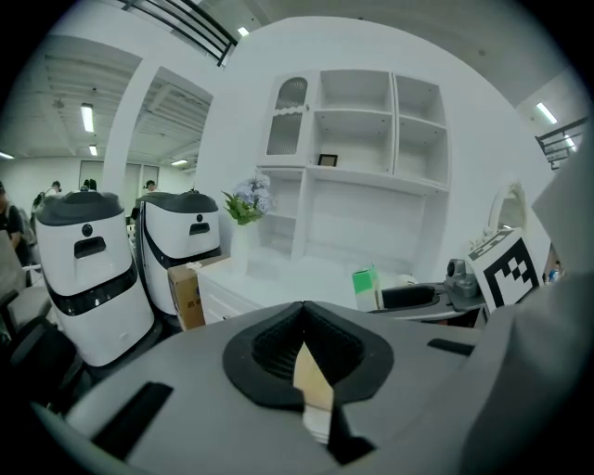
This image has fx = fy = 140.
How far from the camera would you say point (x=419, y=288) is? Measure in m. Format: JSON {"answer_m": 0.154}
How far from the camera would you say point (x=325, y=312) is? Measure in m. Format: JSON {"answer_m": 0.088}
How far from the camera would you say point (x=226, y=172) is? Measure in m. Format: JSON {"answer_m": 1.109}
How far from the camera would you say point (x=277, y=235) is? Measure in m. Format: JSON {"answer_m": 1.029}
